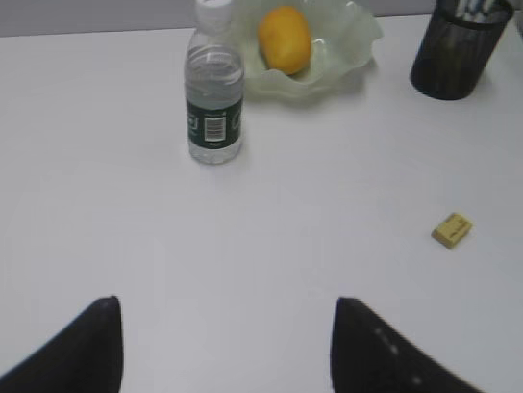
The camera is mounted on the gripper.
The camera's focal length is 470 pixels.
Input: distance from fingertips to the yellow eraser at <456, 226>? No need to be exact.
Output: From the fingertips, the distance to the yellow eraser at <456, 226> comes to 39 cm.
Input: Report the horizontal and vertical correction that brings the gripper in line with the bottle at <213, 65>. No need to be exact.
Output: For the TCP to aim directly at the bottle at <213, 65>, the required in-plane correction is 1 cm to the left and 4 cm up.
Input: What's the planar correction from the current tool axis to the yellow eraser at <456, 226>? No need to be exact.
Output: To center the yellow eraser at <456, 226> on the tool axis, the gripper moves 22 cm to the right and 11 cm down.
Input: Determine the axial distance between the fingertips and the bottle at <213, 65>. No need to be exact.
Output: Looking down the gripper's axis, the fingertips are behind the bottle at <213, 65> by 35 cm.
